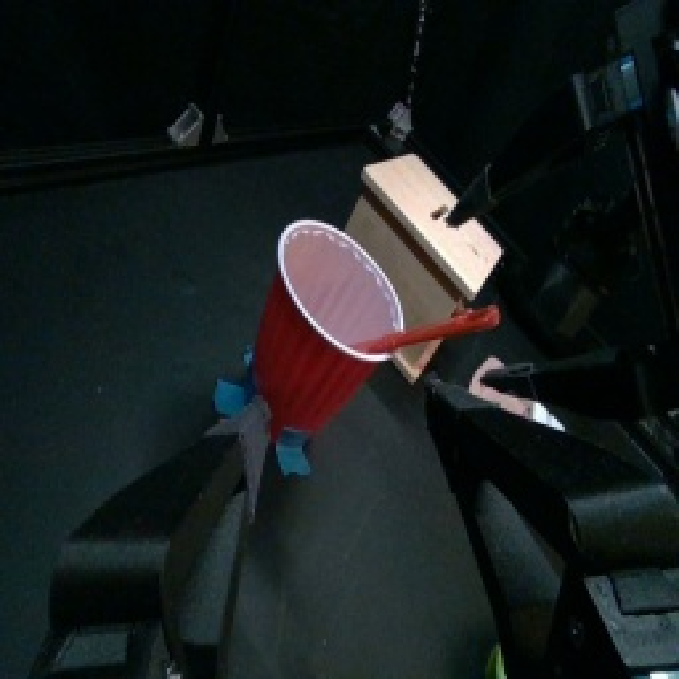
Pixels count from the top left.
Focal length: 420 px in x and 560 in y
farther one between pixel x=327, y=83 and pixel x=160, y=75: pixel x=327, y=83
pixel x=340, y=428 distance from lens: 0.38m
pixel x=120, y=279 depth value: 0.35m
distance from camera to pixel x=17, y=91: 0.32m
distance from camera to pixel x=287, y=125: 0.63m
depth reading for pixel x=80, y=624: 0.07m
